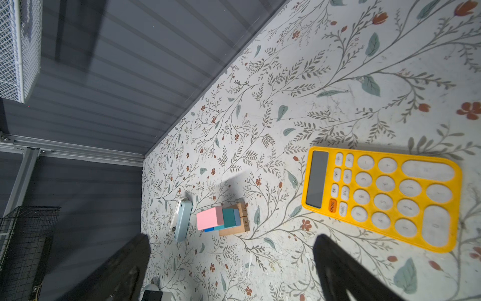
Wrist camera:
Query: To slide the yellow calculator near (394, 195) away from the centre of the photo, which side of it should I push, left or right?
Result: left
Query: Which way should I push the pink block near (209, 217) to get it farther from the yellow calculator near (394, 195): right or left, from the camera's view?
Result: left
